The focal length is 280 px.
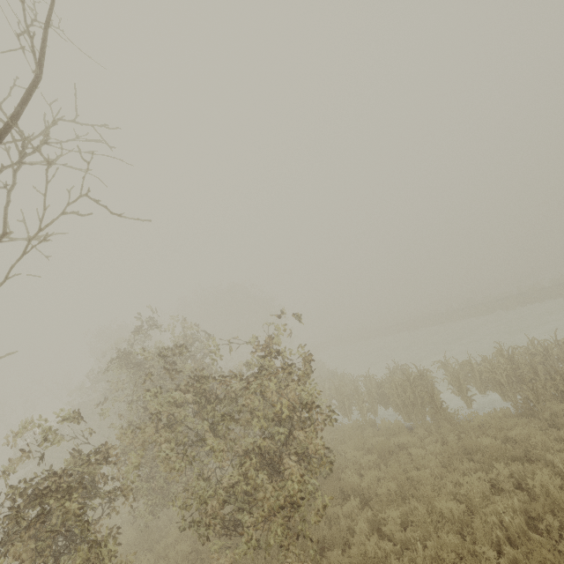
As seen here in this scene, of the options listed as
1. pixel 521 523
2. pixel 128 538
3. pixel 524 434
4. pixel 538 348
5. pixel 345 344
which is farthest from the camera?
pixel 345 344

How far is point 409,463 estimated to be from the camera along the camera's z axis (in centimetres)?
816

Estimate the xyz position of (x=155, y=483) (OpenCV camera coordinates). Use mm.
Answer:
(-3531, 5623, 7875)

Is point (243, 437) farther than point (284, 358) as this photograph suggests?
No

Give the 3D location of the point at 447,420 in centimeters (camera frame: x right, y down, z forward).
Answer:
(574, 483, 980)

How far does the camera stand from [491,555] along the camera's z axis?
4820 millimetres

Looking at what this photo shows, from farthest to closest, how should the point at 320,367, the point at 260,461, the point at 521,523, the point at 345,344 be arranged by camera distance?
the point at 345,344 > the point at 320,367 > the point at 260,461 > the point at 521,523

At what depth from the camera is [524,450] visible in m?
7.33

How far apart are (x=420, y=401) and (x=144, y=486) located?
9789 millimetres

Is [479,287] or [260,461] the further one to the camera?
[479,287]

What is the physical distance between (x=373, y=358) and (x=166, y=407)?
2985 cm

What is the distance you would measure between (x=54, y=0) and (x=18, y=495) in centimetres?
630

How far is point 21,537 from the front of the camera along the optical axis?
3.72 metres

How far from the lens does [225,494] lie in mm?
5836

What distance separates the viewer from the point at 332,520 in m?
6.50

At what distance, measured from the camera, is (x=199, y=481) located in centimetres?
574

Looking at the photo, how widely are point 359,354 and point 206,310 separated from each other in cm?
2176

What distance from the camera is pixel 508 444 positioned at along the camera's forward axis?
7508mm

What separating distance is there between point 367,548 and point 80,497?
17.8 ft

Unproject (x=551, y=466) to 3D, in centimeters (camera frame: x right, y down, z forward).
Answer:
(564, 387, 591)

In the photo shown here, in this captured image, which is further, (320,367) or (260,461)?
(320,367)
